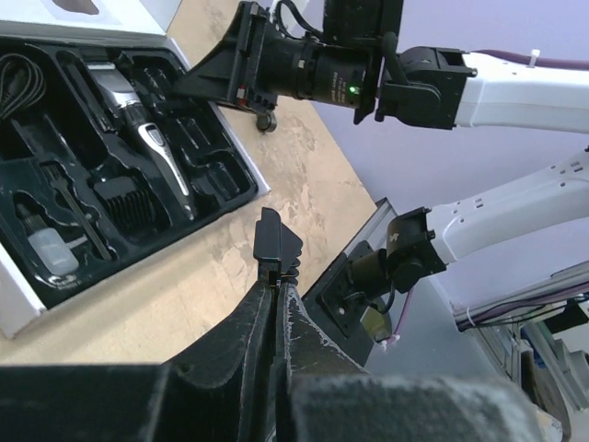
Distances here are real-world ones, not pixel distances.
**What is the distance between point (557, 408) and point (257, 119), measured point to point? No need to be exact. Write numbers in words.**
One hundred forty-two centimetres.

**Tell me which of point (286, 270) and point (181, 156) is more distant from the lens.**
Point (181, 156).

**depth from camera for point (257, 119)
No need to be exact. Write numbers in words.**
Sixty-one centimetres.

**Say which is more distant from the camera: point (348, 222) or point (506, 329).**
Point (506, 329).

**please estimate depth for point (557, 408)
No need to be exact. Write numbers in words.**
One hundred thirty-one centimetres.

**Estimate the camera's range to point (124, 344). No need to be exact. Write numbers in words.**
Thirty-two centimetres.

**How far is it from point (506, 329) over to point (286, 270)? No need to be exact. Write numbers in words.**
One hundred eleven centimetres.

